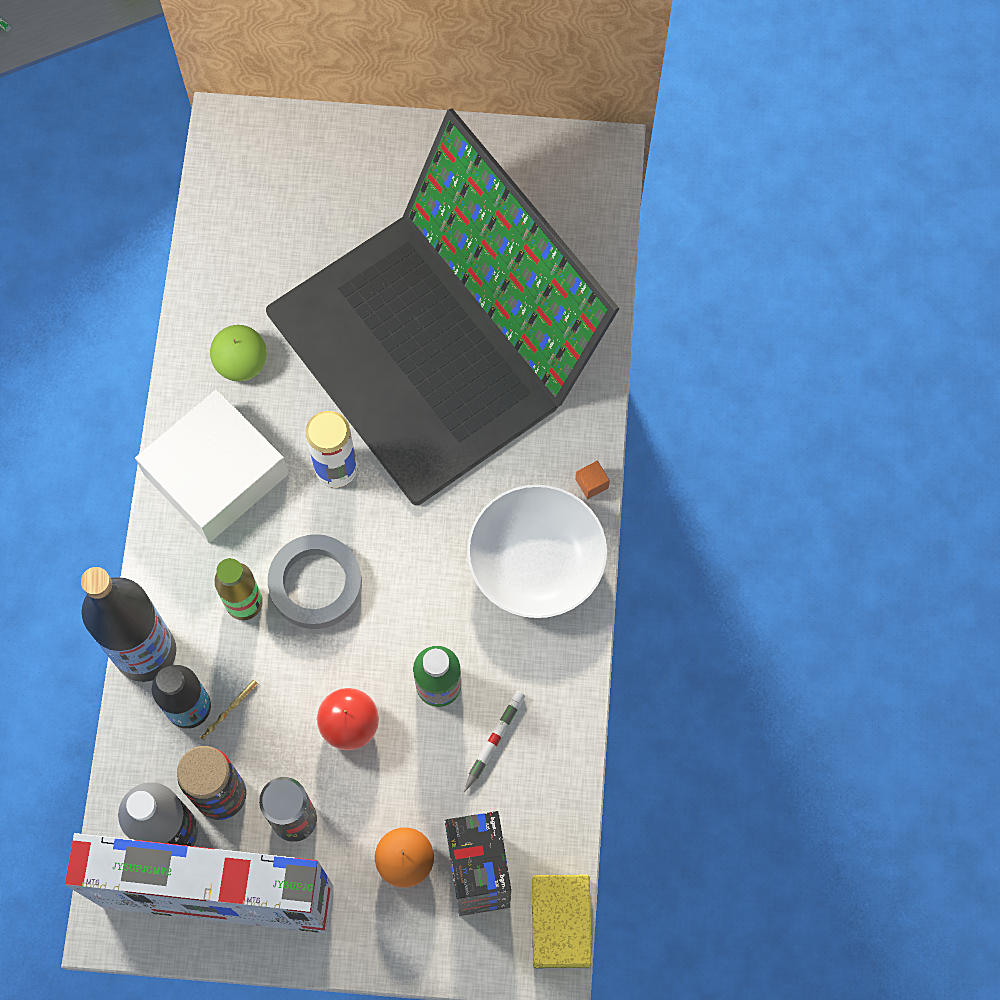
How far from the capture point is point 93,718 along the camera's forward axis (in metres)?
3.11

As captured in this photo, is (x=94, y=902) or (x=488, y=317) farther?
(x=488, y=317)

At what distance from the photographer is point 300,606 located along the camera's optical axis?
7.439ft

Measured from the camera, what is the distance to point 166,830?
2.07m

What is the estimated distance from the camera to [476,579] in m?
2.26

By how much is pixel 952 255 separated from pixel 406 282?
53.54 inches

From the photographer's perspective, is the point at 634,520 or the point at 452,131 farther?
the point at 634,520

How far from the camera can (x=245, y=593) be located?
2.20m

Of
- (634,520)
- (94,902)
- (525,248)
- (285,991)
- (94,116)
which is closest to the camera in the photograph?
(94,902)

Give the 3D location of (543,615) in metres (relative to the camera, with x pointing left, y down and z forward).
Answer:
(-0.052, 0.138, 2.246)

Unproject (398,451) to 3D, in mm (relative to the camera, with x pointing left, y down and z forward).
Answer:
(126, -60, 2345)

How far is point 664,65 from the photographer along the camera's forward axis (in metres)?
3.52

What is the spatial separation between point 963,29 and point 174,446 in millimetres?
1964

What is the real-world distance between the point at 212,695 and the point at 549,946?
1.640 ft

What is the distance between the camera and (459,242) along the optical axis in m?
2.38

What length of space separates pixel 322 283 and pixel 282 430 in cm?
20.3

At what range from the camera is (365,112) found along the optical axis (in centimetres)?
251.4
